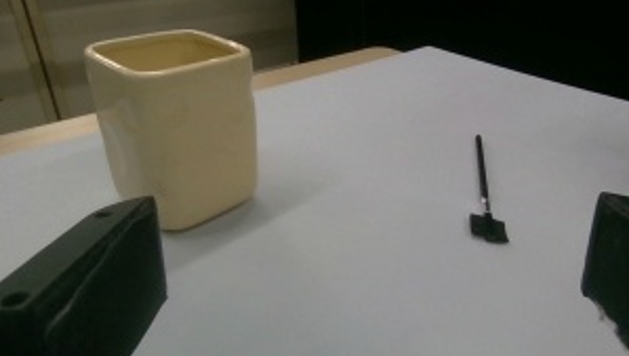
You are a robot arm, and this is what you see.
Quick one: the surface at column 68, row 291 or the cream square cup at column 173, row 123, which is farther out from the camera?
1) the cream square cup at column 173, row 123
2) the surface at column 68, row 291
=> 1)
Quick one: the surface at column 68, row 199 or the surface at column 228, row 129, which is farther out from the camera?
1) the surface at column 228, row 129
2) the surface at column 68, row 199
=> 2)
Quick one: the surface at column 333, row 51 or the surface at column 127, row 274, which is farther out from the camera?
1) the surface at column 333, row 51
2) the surface at column 127, row 274
=> 1)
Quick one: the surface at column 400, row 154 or the surface at column 85, row 211, which is farther out from the camera?
1) the surface at column 85, row 211
2) the surface at column 400, row 154
=> 2)
